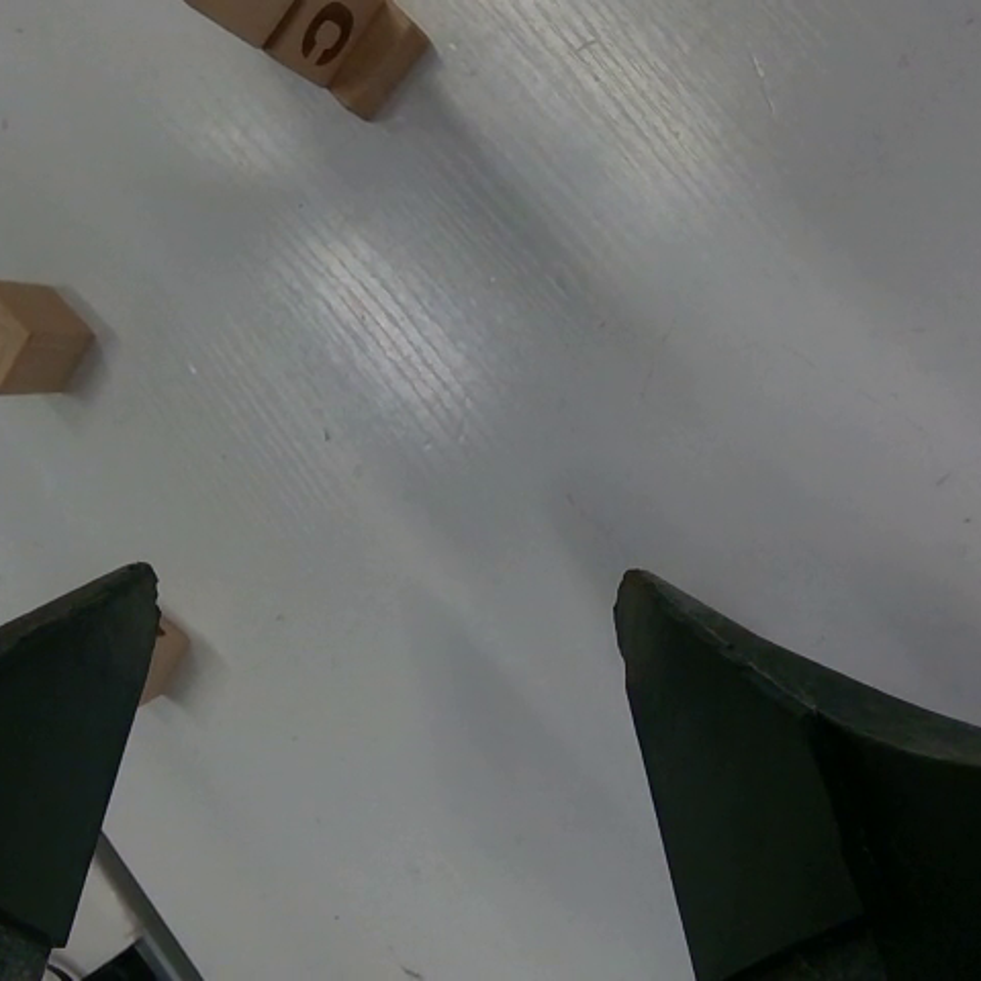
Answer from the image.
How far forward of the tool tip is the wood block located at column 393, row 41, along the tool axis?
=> about 16.0 cm
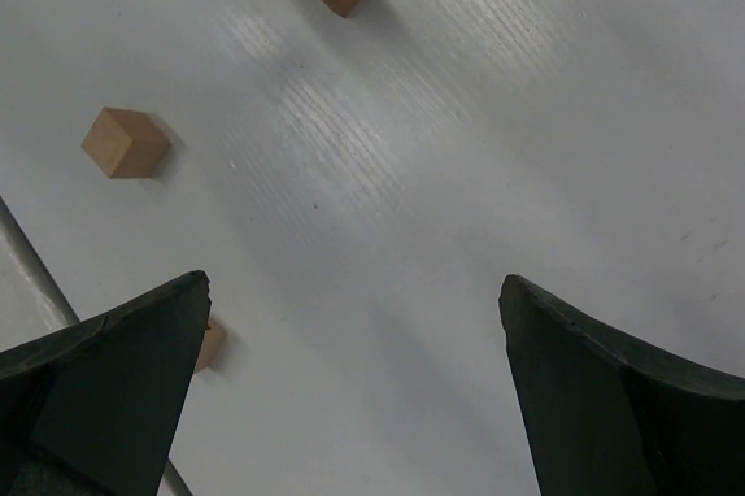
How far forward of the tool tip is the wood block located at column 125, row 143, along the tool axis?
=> about 13.3 cm
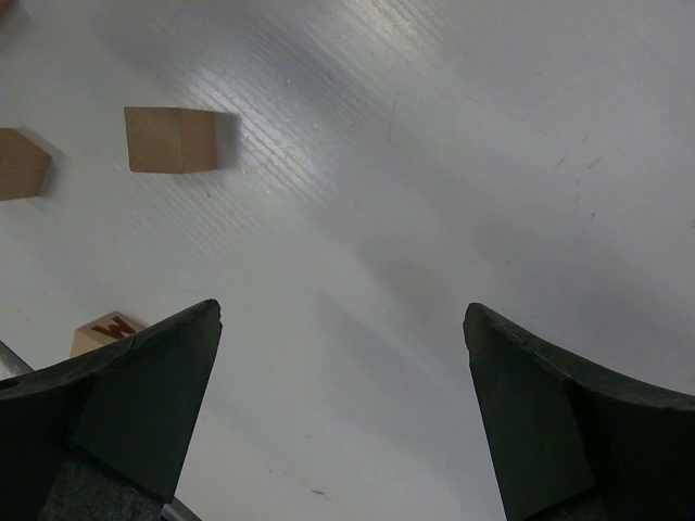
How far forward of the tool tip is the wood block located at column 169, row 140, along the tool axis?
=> about 8.5 cm
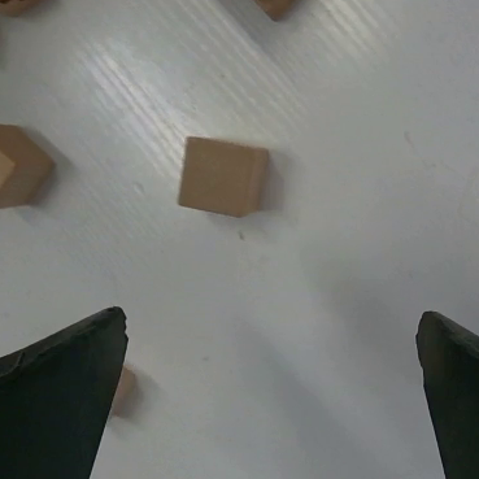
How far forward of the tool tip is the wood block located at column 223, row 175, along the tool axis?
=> about 8.3 cm
